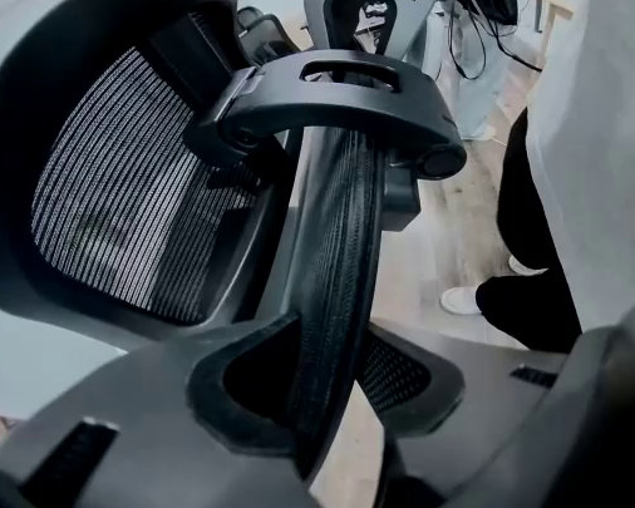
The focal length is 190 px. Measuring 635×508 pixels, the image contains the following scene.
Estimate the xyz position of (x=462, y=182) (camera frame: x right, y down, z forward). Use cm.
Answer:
(72.9, -34.1, 75.8)

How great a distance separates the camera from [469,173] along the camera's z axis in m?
0.743

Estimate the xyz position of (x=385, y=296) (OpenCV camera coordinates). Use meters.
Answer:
(0.300, 0.194, 0.809)

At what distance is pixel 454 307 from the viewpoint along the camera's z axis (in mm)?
655

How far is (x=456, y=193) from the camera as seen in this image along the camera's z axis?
0.762 metres

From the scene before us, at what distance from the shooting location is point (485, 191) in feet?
2.263

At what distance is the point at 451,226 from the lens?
741 millimetres

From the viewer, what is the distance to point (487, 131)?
0.726 metres

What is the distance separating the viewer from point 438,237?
75.8 centimetres

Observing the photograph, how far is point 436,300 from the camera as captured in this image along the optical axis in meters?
0.703

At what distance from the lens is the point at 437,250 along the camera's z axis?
2.457 ft
